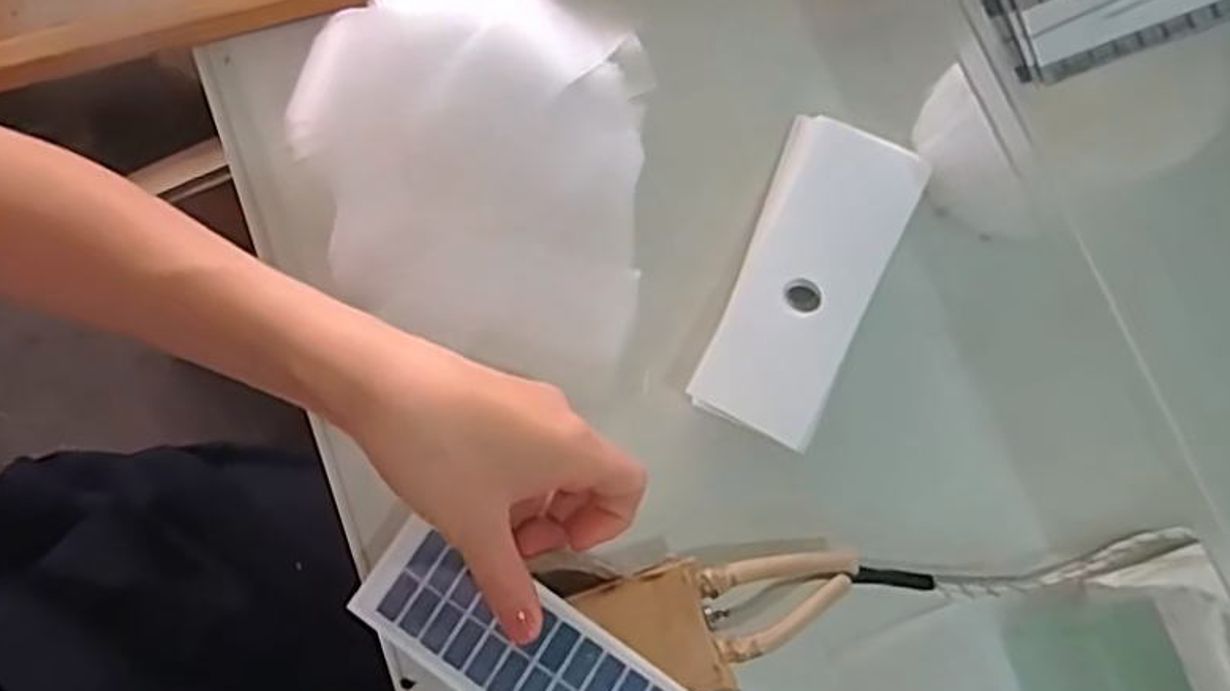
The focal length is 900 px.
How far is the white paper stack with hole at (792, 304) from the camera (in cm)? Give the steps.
Edges: (869, 132), (739, 425)
Actual span ≈ 14.5 cm
Span in pixels = √((869 − 739)² + (425 − 132)²) = 321 px
Distance = focal length × actual span / span in pixels = 900 × 14.5 / 321 = 40.7 cm
